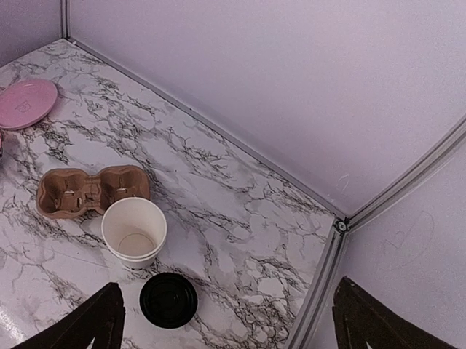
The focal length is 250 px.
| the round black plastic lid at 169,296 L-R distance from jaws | 9.2 cm left |
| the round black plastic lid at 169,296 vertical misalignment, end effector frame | 24.5 cm down |
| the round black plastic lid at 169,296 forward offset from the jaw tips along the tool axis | 17.6 cm |
